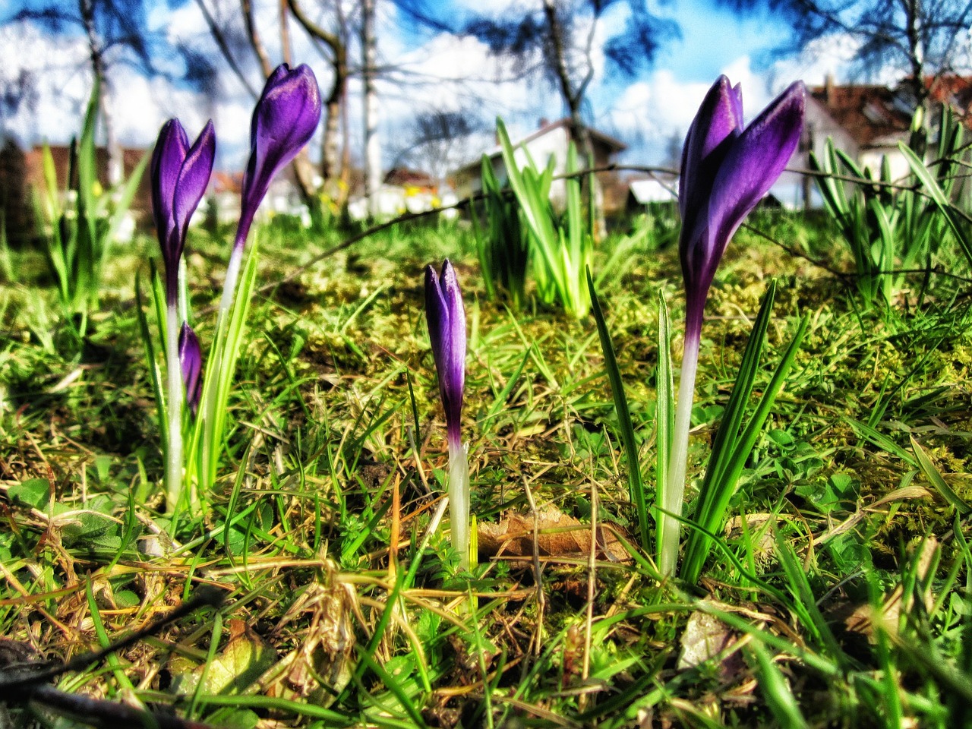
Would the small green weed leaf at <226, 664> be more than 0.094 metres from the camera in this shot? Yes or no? Yes.
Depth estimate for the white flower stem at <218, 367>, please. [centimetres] Estimated at 20.8 centimetres.
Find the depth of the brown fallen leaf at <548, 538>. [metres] Maybe 0.174 metres.
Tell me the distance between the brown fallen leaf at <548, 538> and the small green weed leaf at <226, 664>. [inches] That's roughly 3.0 inches.
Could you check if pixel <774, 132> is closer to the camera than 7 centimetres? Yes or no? No.
